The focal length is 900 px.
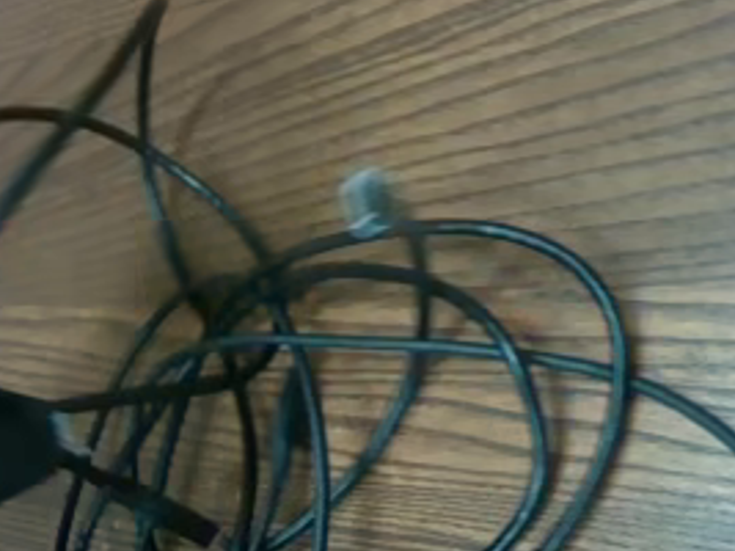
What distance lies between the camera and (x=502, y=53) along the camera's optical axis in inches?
11.10

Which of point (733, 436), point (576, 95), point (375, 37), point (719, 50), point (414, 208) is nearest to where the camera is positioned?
point (733, 436)

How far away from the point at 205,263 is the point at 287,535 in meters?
0.11

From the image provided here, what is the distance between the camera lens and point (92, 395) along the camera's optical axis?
359mm

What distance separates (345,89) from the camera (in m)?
0.32

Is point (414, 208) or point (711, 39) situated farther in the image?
point (414, 208)

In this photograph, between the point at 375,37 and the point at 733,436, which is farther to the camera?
the point at 375,37

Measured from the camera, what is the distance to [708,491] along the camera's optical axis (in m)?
0.21

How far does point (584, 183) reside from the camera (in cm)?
25.4

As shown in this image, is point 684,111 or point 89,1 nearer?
point 684,111

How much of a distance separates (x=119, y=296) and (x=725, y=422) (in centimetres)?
24.8

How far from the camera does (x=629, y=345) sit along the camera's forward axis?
23.4cm

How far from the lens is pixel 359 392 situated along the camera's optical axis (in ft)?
0.94

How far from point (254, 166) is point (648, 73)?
0.15 meters

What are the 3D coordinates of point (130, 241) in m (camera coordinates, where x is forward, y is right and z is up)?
(0.377, -0.093, 0.013)

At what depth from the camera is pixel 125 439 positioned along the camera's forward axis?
0.35 m

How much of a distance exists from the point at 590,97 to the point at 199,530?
0.640 ft

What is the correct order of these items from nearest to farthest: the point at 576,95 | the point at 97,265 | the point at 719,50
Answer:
1. the point at 719,50
2. the point at 576,95
3. the point at 97,265

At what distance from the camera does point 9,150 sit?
17.55 inches

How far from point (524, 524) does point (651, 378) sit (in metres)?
0.05

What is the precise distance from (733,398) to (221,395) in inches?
7.18

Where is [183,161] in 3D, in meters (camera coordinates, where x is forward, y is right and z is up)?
(0.366, -0.070, 0.044)

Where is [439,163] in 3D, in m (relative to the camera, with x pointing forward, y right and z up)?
(0.288, 0.024, 0.035)
